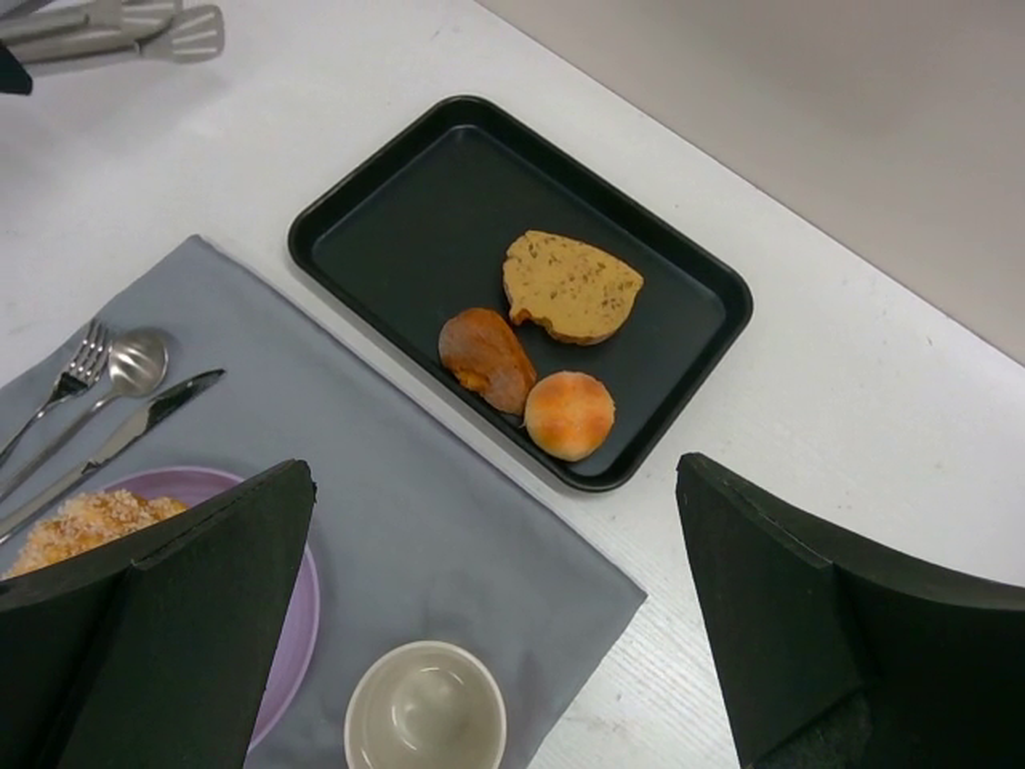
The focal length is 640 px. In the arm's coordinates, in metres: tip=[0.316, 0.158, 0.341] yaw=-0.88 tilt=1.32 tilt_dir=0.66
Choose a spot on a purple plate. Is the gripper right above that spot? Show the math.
Purple plate: pixel (189, 484)
Going straight down, the gripper lands at: (463, 615)
Offset right in the picture ~ -0.191 m
Offset up in the picture ~ 0.084 m
Picture right, in the arm's axes = (cos(yaw), sin(yaw)) = (cos(-0.88), sin(-0.88)) = (0.637, -0.771)
Picture up, in the arm's axes = (-sin(yaw), cos(yaw)) = (0.771, 0.637)
Move = offset right * picture right + offset up * picture up = -0.191 * (0.637, -0.771) + 0.084 * (0.771, 0.637) = (-0.057, 0.201) m
Target = tip + move = (0.316, 0.158) + (-0.057, 0.201) = (0.259, 0.359) m
Length of the move = sqrt((-0.057)**2 + 0.201**2) = 0.209 m
Lined up (within 0.02 m)? 0.209 >= 0.02, so no
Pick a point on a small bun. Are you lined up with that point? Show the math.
Small bun: pixel (570, 409)
Going straight down, the gripper lands at: (463, 615)
Offset right in the picture ~ 0.073 m
Offset up in the picture ~ 0.137 m
Picture right, in the arm's axes = (cos(yaw), sin(yaw)) = (cos(-0.88), sin(-0.88)) = (0.637, -0.771)
Picture up, in the arm's axes = (-sin(yaw), cos(yaw)) = (0.771, 0.637)
Move = offset right * picture right + offset up * picture up = 0.073 * (0.637, -0.771) + 0.137 * (0.771, 0.637) = (0.152, 0.031) m
Target = tip + move = (0.316, 0.158) + (0.152, 0.031) = (0.468, 0.189) m
Length of the move = sqrt(0.152**2 + 0.031**2) = 0.155 m
Lined up (within 0.02 m)? 0.155 >= 0.02, so no
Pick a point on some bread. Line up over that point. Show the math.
Bread: pixel (567, 287)
Going straight down, the gripper lands at: (463, 615)
Offset right in the picture ~ 0.077 m
Offset up in the picture ~ 0.249 m
Picture right, in the arm's axes = (cos(yaw), sin(yaw)) = (cos(-0.88), sin(-0.88)) = (0.637, -0.771)
Picture up, in the arm's axes = (-sin(yaw), cos(yaw)) = (0.771, 0.637)
Move = offset right * picture right + offset up * picture up = 0.077 * (0.637, -0.771) + 0.249 * (0.771, 0.637) = (0.241, 0.099) m
Target = tip + move = (0.316, 0.158) + (0.241, 0.099) = (0.557, 0.257) m
Length of the move = sqrt(0.241**2 + 0.099**2) = 0.261 m
Already lined up (within 0.02 m)? 0.261 >= 0.02, so no
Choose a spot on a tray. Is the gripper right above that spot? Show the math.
Tray: pixel (407, 241)
Going straight down, the gripper lands at: (463, 615)
Offset right in the picture ~ -0.056 m
Offset up in the picture ~ 0.306 m
Picture right, in the arm's axes = (cos(yaw), sin(yaw)) = (cos(-0.88), sin(-0.88)) = (0.637, -0.771)
Picture up, in the arm's axes = (-sin(yaw), cos(yaw)) = (0.771, 0.637)
Move = offset right * picture right + offset up * picture up = -0.056 * (0.637, -0.771) + 0.306 * (0.771, 0.637) = (0.200, 0.238) m
Target = tip + move = (0.316, 0.158) + (0.200, 0.238) = (0.516, 0.396) m
Length of the move = sqrt(0.200**2 + 0.238**2) = 0.311 m
Lined up (within 0.02 m)? 0.311 >= 0.02, so no
